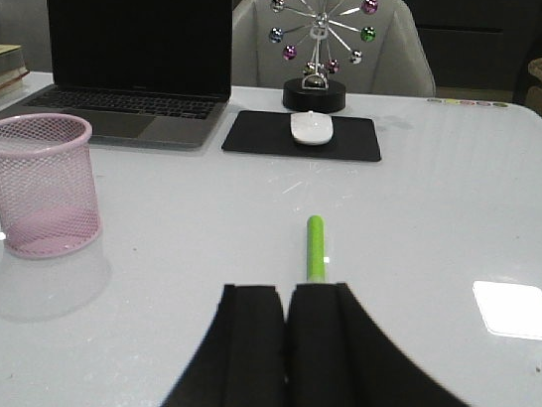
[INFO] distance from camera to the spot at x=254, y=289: 113 mm
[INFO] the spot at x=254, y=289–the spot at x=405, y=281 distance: 320 mm
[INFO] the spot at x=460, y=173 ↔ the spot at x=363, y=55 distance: 469 mm
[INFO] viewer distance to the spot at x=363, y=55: 980 mm
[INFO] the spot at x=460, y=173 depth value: 594 mm
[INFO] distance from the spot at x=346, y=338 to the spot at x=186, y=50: 755 mm
